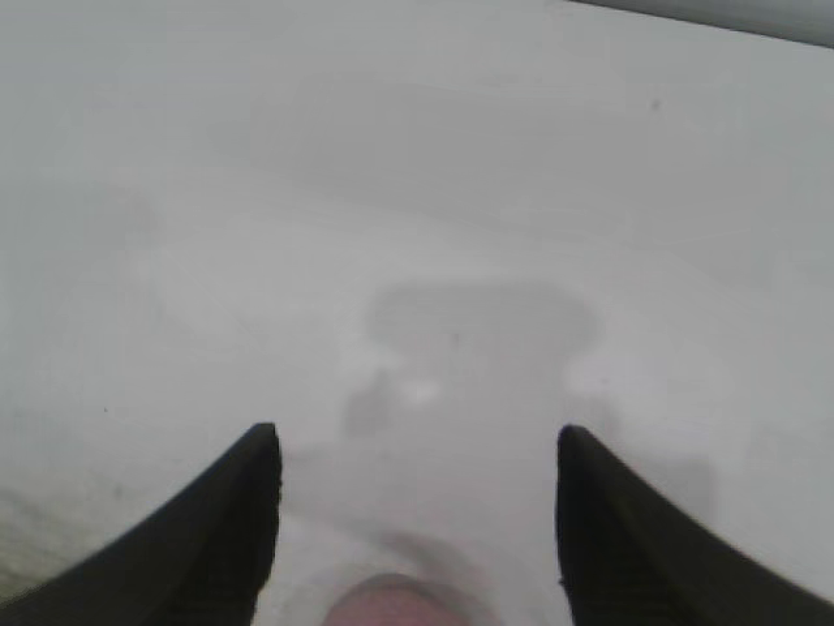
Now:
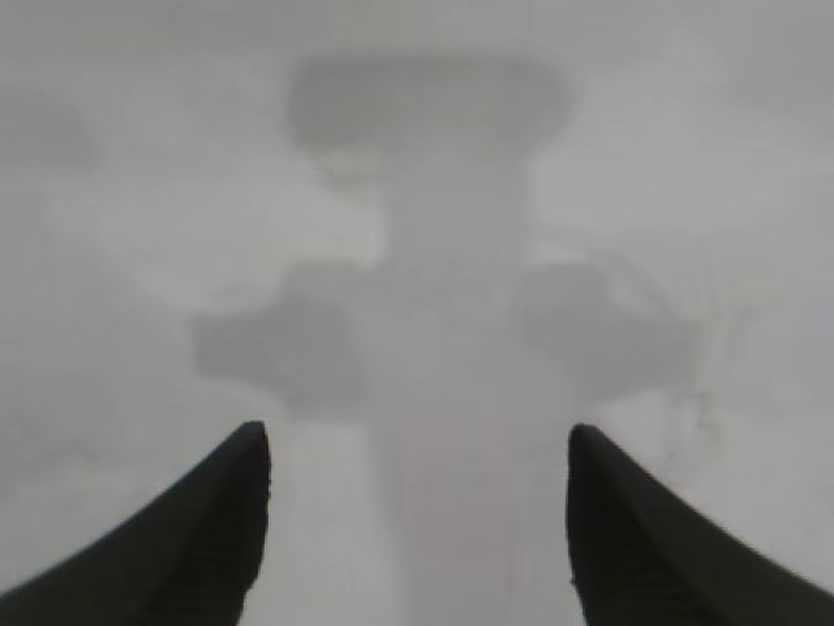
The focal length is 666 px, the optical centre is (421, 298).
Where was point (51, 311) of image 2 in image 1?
[485, 499]
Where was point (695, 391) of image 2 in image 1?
out of view
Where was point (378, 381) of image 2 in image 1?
out of view
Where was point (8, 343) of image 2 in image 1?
[433, 514]
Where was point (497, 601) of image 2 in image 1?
out of view
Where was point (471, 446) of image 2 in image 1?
out of view
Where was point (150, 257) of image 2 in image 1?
hidden
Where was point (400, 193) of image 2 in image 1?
out of view
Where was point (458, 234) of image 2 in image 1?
out of view
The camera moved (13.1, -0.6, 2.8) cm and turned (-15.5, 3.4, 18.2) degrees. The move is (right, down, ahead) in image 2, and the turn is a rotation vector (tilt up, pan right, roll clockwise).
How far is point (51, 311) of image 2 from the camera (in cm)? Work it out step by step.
Match in image 1: (485, 499)
Lens distortion: small
Without the rotation = (485, 499) rotated by (15.5, -3.4, -18.2) degrees = (473, 293)
Disparity in x = 473 - 51 = 422 px
Pixels from centre = 473 - 421 = 52 px
Depth = (focal length * move right - pixels from centre * move ahead) / disparity = (666 * 13.1 - 52 * 2.8) / 422 = (8724.6 - 145.6) / 422 = 8579 / 422 = 20.3 cm
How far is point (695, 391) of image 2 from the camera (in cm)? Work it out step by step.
Match in image 1: out of view, so can't triangulate
Depth by eye ~ 21.4 cm
